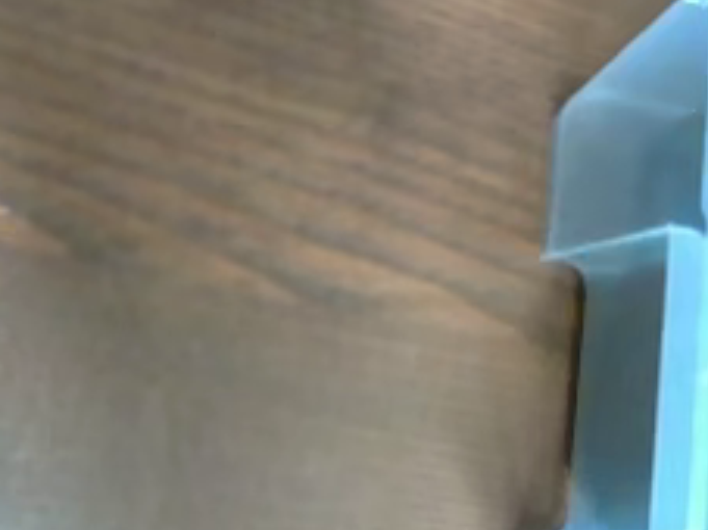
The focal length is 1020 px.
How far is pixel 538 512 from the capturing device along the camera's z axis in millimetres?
363

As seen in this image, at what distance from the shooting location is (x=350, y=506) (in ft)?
1.122

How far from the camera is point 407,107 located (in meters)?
0.372

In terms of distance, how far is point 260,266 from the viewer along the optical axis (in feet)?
1.134

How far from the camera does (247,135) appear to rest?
1.154ft

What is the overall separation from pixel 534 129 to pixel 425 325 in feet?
0.294

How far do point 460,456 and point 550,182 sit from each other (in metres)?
0.110

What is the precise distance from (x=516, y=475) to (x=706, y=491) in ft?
0.442

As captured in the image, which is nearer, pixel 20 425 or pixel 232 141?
pixel 20 425

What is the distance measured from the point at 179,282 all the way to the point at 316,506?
87 millimetres

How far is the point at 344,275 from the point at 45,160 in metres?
0.105

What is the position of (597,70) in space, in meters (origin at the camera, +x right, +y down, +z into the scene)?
(0.097, -0.077, 0.400)

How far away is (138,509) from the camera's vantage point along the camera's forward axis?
1.054 ft

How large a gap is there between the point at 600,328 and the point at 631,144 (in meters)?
0.066

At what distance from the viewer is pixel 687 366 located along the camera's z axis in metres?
0.245

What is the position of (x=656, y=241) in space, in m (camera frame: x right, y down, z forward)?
(0.092, -0.007, 0.304)

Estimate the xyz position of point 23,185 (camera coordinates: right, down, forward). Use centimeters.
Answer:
(-10.4, -2.5, 32.7)

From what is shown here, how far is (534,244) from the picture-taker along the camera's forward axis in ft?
1.245

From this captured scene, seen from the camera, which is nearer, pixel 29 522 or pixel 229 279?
pixel 29 522

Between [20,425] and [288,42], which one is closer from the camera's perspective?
[20,425]

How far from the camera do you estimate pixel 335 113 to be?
363mm
